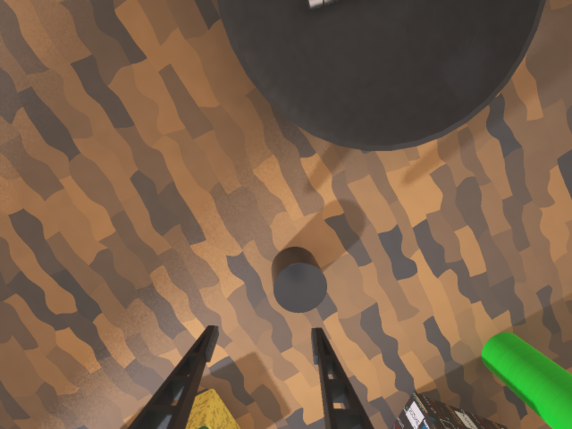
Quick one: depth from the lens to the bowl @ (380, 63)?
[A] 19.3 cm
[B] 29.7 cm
A
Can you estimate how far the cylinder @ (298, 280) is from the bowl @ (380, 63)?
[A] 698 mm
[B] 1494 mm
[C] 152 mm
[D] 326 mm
C
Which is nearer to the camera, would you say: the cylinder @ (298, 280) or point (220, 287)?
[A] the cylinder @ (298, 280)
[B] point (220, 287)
A
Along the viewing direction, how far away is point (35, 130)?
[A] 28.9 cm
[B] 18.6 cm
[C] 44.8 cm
B
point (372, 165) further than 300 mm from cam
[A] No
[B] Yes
A
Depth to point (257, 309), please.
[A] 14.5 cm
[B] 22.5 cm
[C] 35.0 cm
B
